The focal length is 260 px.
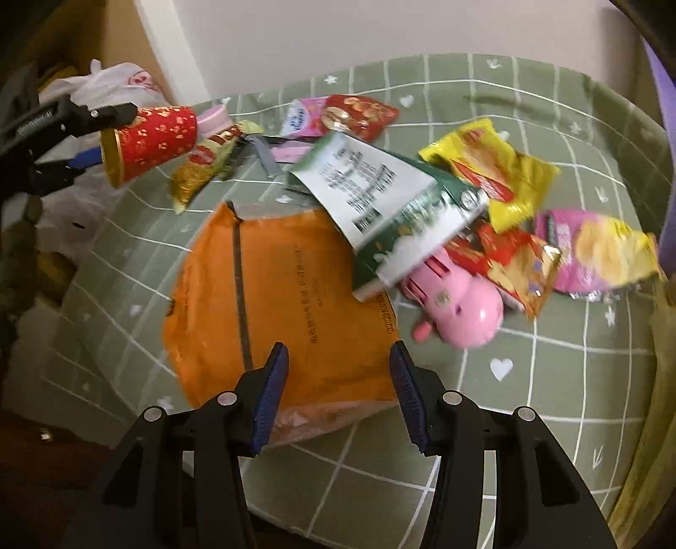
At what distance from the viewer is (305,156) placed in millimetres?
196

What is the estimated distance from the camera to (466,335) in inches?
4.57

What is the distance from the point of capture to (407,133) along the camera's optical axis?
0.23 m

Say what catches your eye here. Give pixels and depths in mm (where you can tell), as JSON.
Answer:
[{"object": "flat orange snack packet", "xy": [287, 303]}, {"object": "pink plastic toy", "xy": [460, 303], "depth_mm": 118}, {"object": "yellow wrapper", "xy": [494, 169], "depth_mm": 161}]

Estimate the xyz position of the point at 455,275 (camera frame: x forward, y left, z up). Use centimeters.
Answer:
(12.3, -5.9, 0.5)

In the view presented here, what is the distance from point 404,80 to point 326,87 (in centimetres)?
10.0

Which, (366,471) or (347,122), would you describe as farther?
(347,122)

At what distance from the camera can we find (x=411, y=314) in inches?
5.98

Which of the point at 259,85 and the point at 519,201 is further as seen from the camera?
the point at 259,85

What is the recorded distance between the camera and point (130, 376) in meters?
0.16

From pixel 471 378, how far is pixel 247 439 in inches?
4.71

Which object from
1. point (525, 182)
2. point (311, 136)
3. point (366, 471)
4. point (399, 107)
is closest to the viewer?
point (366, 471)

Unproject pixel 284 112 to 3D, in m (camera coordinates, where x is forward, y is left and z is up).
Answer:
(0.289, 0.073, 0.231)

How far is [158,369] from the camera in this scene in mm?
159

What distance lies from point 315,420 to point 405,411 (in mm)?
52

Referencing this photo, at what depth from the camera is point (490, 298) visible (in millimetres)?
115

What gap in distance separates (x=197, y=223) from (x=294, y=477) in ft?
0.80

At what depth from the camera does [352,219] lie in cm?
14.5
